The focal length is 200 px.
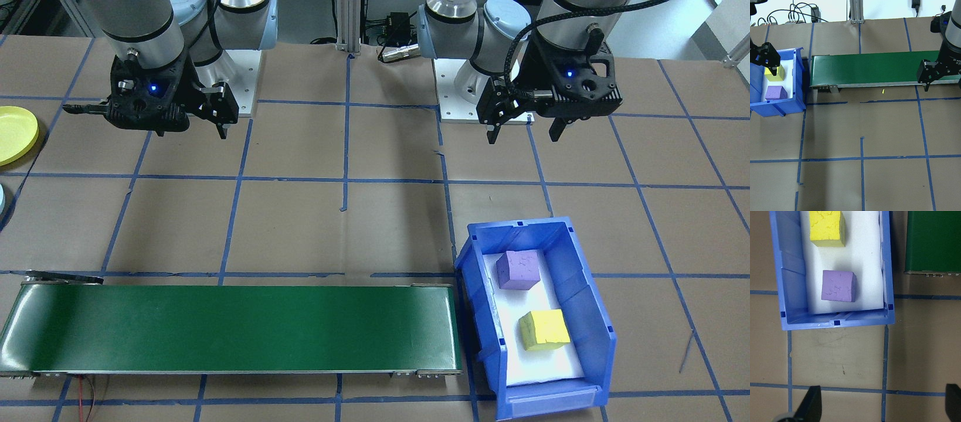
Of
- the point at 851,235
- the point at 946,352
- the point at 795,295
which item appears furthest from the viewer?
the point at 946,352

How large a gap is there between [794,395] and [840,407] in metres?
0.12

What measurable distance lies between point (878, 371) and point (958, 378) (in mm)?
193

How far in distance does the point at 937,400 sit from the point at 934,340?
0.498 ft

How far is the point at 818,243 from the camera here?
0.41m

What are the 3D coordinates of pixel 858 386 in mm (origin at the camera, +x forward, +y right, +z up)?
(511, 7, -175)

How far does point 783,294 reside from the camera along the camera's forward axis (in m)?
0.36

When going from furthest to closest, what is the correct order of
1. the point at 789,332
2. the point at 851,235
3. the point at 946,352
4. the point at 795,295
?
the point at 789,332
the point at 946,352
the point at 851,235
the point at 795,295

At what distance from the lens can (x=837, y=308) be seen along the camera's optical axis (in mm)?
459

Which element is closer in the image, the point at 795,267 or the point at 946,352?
the point at 795,267

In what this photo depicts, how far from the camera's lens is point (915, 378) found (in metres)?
0.49

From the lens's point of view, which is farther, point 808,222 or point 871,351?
point 871,351

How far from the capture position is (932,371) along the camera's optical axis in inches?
19.05

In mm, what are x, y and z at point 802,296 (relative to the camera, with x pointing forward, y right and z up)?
(439, -112, 42)

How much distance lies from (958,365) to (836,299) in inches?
12.99

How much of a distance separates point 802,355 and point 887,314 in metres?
0.27

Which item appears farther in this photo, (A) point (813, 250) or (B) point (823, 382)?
(B) point (823, 382)

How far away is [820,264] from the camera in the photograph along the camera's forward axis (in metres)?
0.45

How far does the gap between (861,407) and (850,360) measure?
4.95 inches

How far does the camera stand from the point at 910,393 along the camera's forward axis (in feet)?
1.63

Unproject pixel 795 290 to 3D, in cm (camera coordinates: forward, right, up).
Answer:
(40.4, -11.8, 5.1)

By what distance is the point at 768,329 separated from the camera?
52.3 cm

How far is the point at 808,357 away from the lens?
51.9 cm
